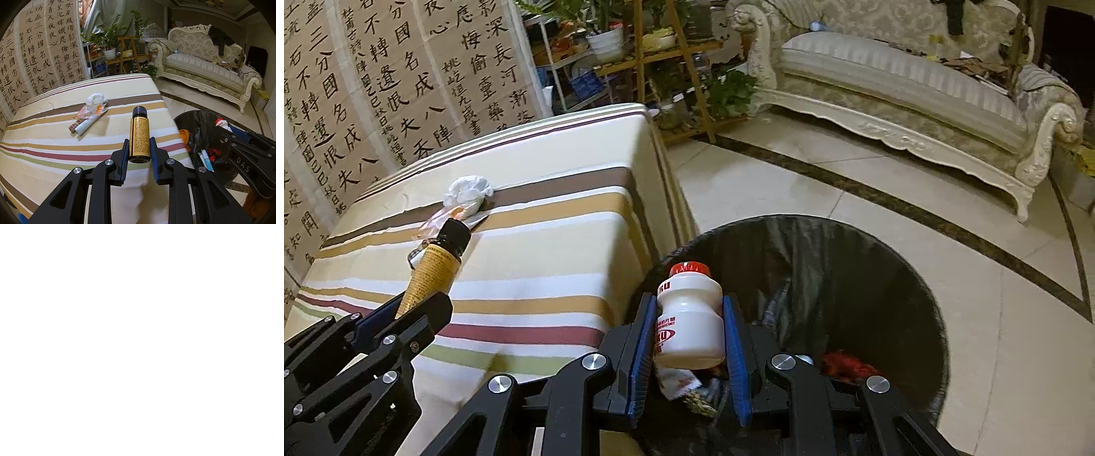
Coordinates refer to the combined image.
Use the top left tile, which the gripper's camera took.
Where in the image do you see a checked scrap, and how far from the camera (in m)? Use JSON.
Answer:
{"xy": [75, 126], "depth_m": 0.194}

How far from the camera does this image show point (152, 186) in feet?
0.40

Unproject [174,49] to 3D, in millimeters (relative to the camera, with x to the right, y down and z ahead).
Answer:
(604, -1149, 1493)

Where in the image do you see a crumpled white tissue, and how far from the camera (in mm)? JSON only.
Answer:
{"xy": [96, 99], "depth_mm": 229}

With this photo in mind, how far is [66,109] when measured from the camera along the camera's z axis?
0.26 metres

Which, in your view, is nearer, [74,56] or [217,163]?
[217,163]

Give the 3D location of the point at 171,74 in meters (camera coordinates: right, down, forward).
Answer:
(0.480, -0.623, 1.467)

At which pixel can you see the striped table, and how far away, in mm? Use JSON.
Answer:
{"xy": [52, 148], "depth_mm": 163}

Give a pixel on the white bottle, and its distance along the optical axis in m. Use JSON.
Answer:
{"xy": [221, 124], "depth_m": 0.129}

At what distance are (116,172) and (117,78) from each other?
0.37 meters

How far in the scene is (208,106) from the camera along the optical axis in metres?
1.19

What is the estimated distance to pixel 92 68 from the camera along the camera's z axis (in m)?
1.22

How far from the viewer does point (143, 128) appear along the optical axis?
11.5cm

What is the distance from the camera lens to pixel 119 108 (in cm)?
24.7

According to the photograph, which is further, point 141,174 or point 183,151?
point 183,151

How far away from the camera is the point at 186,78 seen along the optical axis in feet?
4.48

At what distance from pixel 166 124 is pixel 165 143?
4.4 cm

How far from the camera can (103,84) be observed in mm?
346

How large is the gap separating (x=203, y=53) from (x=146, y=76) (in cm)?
177.4

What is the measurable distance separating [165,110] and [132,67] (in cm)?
126.6

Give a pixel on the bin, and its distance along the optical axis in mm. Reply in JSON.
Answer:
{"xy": [203, 137], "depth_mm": 313}

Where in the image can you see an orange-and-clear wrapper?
[89, 112]

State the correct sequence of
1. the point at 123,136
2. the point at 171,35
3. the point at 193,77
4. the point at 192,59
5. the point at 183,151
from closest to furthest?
1. the point at 183,151
2. the point at 123,136
3. the point at 192,59
4. the point at 193,77
5. the point at 171,35
